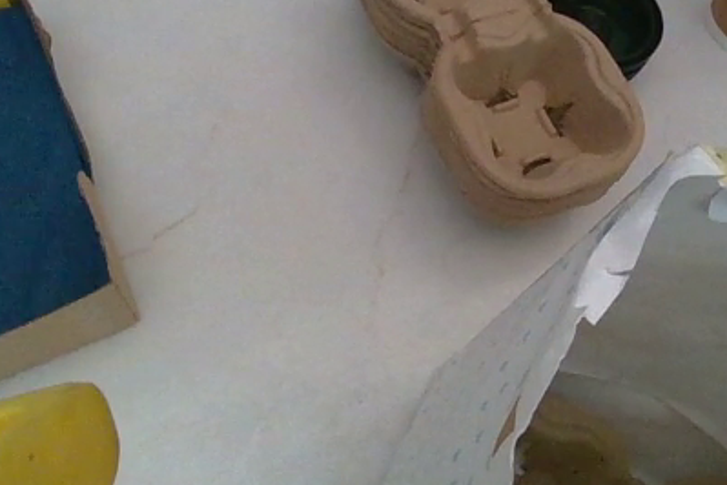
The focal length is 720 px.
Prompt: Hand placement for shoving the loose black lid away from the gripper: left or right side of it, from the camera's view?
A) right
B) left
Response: B

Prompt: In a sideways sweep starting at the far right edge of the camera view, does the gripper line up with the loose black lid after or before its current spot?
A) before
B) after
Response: A

